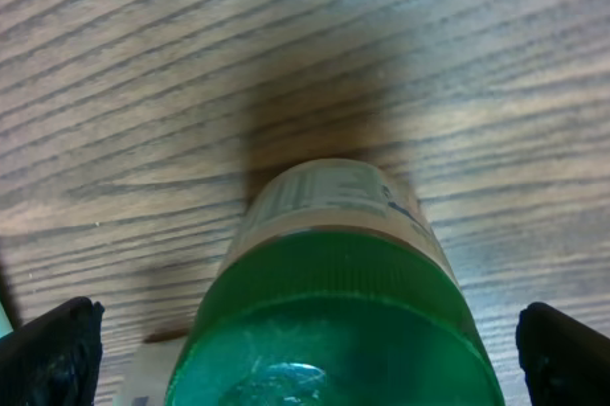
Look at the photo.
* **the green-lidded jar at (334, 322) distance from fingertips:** 1 inch
